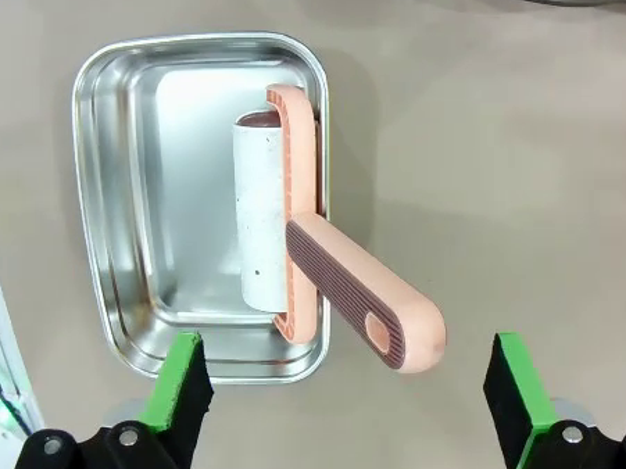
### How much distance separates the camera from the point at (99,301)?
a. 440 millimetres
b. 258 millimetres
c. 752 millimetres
b

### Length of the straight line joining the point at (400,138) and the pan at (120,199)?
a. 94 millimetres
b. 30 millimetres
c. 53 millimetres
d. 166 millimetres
d

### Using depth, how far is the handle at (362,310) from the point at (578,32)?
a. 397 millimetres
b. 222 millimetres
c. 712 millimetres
b

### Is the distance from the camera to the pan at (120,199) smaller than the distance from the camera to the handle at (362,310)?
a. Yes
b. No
b

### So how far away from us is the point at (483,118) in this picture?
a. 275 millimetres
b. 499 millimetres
a

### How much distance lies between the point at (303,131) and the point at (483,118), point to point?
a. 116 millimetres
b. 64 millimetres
a

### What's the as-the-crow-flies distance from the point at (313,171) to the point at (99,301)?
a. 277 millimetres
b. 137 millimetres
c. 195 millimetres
b

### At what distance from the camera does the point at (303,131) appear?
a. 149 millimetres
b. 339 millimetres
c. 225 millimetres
c

